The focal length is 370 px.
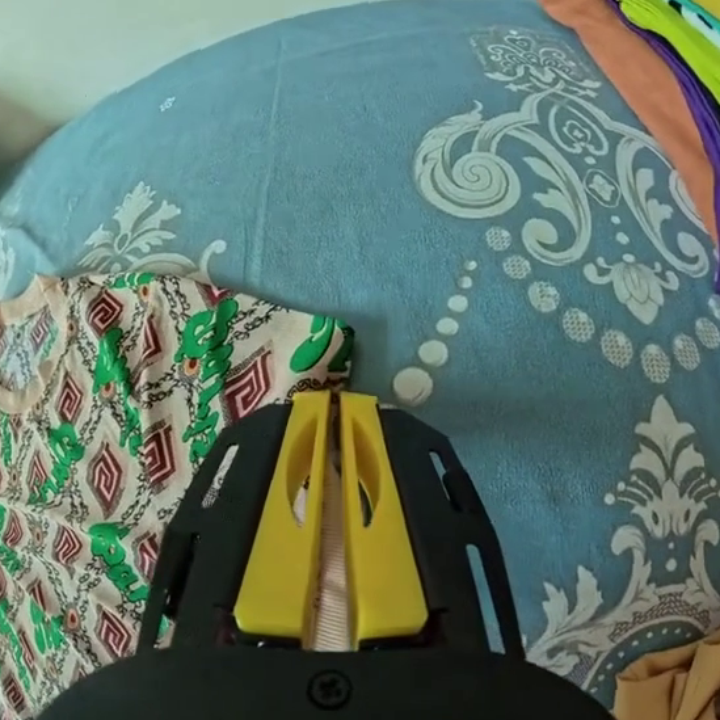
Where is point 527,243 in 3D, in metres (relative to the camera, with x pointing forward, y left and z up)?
(0.194, -0.095, 0.067)

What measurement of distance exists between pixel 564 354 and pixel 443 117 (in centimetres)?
18.8

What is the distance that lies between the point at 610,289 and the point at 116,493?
33.1 cm

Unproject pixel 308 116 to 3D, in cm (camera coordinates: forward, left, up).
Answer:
(26.5, 3.8, 20.0)

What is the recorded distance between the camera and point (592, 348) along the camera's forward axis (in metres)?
0.169

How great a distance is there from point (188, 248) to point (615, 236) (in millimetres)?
287

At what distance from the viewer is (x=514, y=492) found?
0.156 meters

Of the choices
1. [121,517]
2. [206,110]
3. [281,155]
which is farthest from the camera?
[206,110]

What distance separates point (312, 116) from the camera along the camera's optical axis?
0.865 ft

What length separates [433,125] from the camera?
23.5 cm

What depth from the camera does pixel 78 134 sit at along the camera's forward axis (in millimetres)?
394

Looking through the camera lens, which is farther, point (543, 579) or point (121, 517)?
point (121, 517)

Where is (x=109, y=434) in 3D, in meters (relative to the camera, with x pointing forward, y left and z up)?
(0.218, 0.178, -0.049)

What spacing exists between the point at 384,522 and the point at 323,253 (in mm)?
181

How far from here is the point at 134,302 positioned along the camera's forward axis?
0.757 ft

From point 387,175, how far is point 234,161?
5.18 inches

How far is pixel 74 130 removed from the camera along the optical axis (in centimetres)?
40.5

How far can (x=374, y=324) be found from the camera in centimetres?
20.0

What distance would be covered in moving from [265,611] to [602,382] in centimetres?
17.9

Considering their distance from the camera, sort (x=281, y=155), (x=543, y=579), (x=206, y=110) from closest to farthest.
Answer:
(x=543, y=579) < (x=281, y=155) < (x=206, y=110)

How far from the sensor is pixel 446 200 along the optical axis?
213 mm

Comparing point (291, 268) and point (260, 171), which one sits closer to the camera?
point (291, 268)
